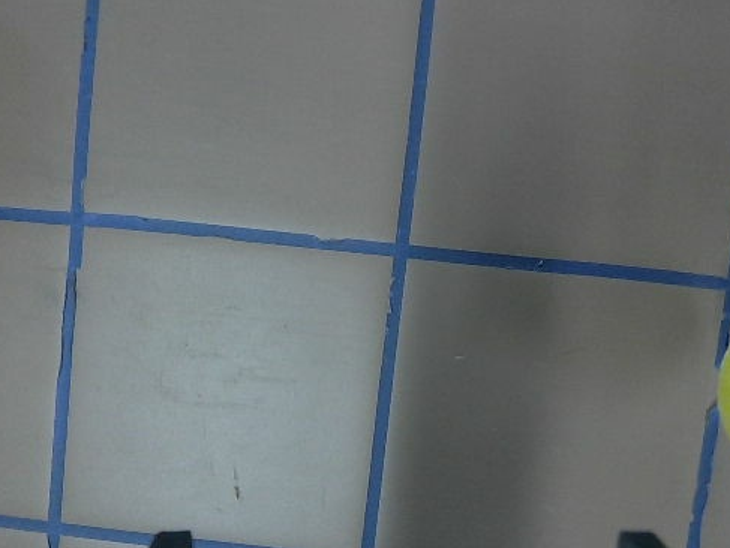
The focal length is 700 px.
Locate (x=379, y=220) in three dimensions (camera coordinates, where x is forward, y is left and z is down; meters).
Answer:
(0.502, -0.011, -0.038)

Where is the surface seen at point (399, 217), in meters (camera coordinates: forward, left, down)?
(0.501, -0.024, -0.040)

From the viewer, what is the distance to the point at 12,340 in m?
0.518

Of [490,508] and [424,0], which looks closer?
[424,0]

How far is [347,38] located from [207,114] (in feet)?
0.363

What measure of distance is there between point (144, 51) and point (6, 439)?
1.010 feet

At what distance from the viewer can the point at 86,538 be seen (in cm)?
53.5

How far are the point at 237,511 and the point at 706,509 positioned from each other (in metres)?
0.352

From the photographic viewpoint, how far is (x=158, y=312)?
51.3cm

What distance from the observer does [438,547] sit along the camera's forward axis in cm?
52.8

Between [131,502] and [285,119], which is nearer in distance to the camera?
[285,119]

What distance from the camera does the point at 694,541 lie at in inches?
20.63

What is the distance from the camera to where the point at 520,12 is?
48.3cm

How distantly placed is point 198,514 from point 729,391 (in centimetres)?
37.6

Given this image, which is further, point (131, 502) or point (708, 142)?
point (131, 502)

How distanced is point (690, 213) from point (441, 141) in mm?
182

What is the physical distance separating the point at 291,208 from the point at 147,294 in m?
0.123

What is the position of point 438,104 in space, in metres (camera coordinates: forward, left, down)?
(0.491, -0.051, -0.118)

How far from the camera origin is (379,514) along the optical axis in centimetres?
52.6

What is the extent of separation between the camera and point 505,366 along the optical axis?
512 mm

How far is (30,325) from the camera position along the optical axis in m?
0.516
